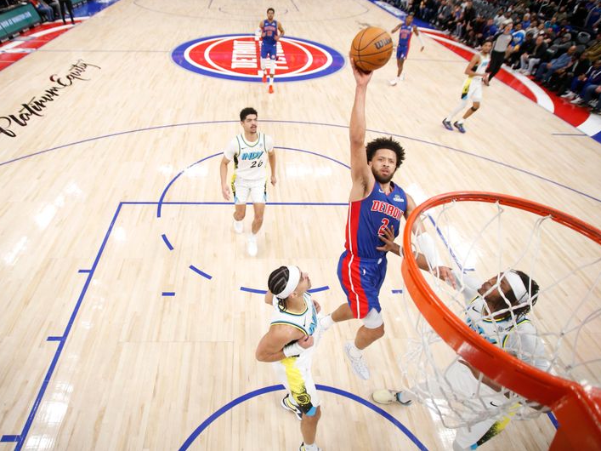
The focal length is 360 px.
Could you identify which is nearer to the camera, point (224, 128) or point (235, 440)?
point (235, 440)

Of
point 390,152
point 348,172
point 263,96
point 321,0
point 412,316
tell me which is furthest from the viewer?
point 321,0

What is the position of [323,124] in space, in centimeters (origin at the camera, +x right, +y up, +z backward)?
(53, 233, -827)

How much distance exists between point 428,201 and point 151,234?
3.94 meters

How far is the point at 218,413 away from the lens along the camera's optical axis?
3.20 m

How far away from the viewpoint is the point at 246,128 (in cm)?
424

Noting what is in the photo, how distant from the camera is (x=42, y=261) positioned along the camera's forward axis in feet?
15.0

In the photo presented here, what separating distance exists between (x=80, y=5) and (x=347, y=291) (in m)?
20.9

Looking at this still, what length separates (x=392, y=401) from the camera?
131 inches

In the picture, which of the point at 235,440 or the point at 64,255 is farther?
the point at 64,255

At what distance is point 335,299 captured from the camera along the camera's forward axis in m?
4.32

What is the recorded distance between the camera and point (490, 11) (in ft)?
57.4

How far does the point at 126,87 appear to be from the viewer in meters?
9.52

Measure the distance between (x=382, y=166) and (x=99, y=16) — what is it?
17.8m

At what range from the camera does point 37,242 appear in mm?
4827

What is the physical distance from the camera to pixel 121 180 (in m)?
6.07

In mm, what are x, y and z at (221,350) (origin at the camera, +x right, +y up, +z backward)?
(-823, -1295, -3721)

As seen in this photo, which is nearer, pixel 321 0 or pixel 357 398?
pixel 357 398

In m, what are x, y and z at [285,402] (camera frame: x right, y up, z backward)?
(-0.14, -1.60, -3.23)

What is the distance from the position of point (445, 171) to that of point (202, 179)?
4533 millimetres

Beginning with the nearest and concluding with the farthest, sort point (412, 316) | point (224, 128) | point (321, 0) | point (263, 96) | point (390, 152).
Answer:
point (390, 152) → point (412, 316) → point (224, 128) → point (263, 96) → point (321, 0)

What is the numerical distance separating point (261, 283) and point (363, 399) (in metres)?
1.79

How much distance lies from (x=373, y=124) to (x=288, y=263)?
5.06 metres
